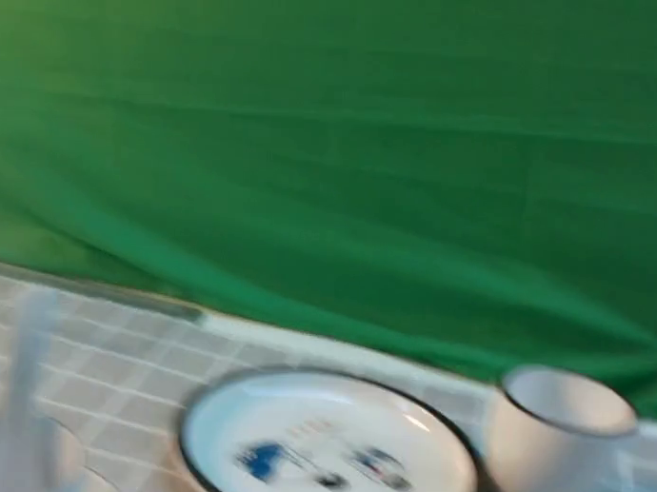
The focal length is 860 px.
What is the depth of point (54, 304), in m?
0.67
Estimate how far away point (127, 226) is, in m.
0.74
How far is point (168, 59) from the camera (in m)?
0.67
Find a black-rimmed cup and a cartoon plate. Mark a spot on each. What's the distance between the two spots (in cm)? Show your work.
Black-rimmed cup: pixel (554, 439), depth: about 48.3 cm
Cartoon plate: pixel (330, 461), depth: about 54.5 cm
Offset across the image: about 11.8 cm
Depth offset = 54.5 - 48.3 = 6.2 cm
Total distance = sqrt(offset across the image^2 + depth offset^2) = sqrt(11.8^2 + 6.2^2) = 13.3 cm
